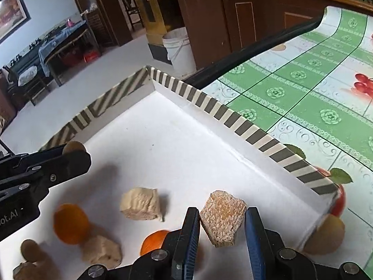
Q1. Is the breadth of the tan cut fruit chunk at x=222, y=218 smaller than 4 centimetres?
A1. yes

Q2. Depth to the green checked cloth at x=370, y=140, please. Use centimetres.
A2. 16.6 centimetres

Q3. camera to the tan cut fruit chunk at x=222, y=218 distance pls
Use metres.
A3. 0.117 metres

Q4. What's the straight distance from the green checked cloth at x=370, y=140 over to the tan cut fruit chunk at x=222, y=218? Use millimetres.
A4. 163 millimetres

